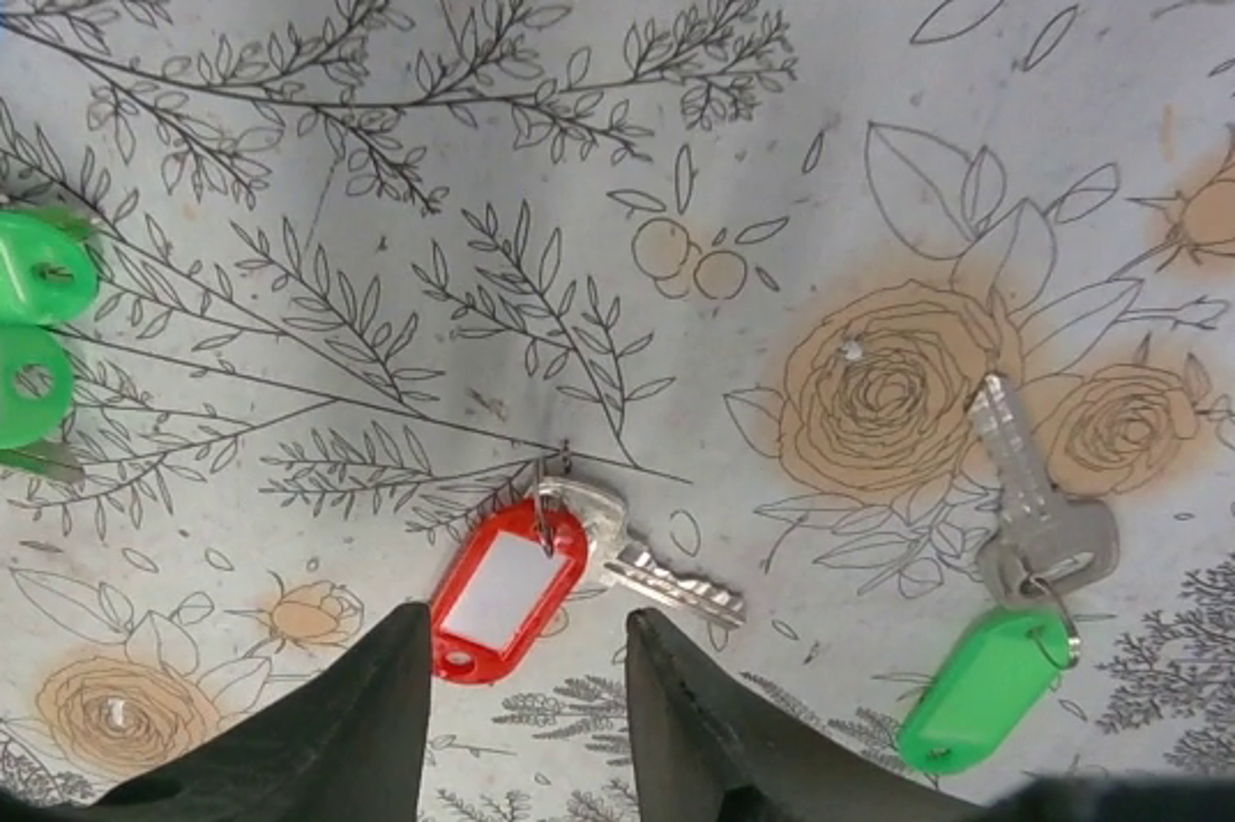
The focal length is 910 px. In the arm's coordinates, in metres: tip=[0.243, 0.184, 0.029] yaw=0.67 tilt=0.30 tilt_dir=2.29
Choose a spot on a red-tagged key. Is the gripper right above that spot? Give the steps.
Red-tagged key: at (505, 585)
Where the gripper would land: (530, 548)
Gap right in the picture ≈ -0.005 m
Gap up in the picture ≈ -0.009 m
Picture right, in the arm's axes = (cos(yaw), sin(yaw)) = (cos(0.67), sin(0.67)) = (0.784, 0.621)
Picture up, in the arm's axes = (-sin(yaw), cos(yaw)) = (-0.621, 0.784)
Move = gap right * picture right + gap up * picture up = -0.005 * (0.784, 0.621) + (-0.009) * (-0.621, 0.784) = (0.002, -0.010) m
Goal = tip + move = (0.243, 0.184) + (0.002, -0.010) = (0.245, 0.174) m
Distance to move = sqrt(0.002^2 + (-0.010)^2) = 0.010 m
Lined up (within 0.02 m)? 0.010 < 0.02, so yes
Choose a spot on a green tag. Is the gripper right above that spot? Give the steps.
Green tag: at (996, 675)
Where the gripper would land: (530, 548)
Gap right in the picture ≈ 0.095 m
Gap up in the picture ≈ -0.030 m
Picture right, in the arm's axes = (cos(yaw), sin(yaw)) = (cos(0.67), sin(0.67)) = (0.784, 0.621)
Picture up, in the arm's axes = (-sin(yaw), cos(yaw)) = (-0.621, 0.784)
Move = gap right * picture right + gap up * picture up = 0.095 * (0.784, 0.621) + (-0.030) * (-0.621, 0.784) = (0.093, 0.035) m
Goal = tip + move = (0.243, 0.184) + (0.093, 0.035) = (0.336, 0.219) m
Distance to move = sqrt(0.093^2 + 0.035^2) = 0.099 m
Lined up (within 0.02 m)? 0.099 >= 0.02, so no
